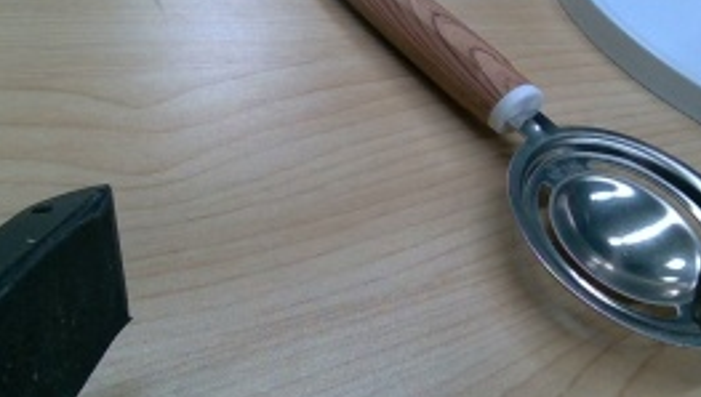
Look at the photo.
Range to pixel column 62, row 115? A rough figure will do. Say it as you would aloud. Answer: six inches
Is pixel column 470, row 283 less than 9 inches away from where the picture was taken? Answer yes or no. Answer: yes
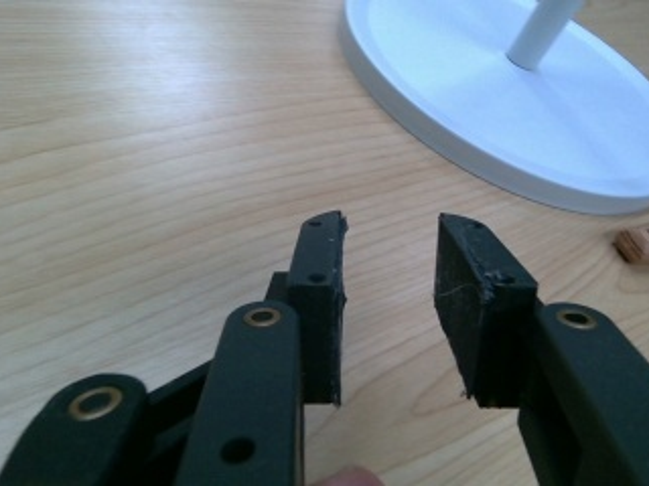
Range to pixel column 386, row 88? A rough figure will do. Say it as you would aloud. Answer: eight inches
Is pixel column 566, row 284 less than 5 inches away from where the picture was taken? Answer yes or no. Answer: no
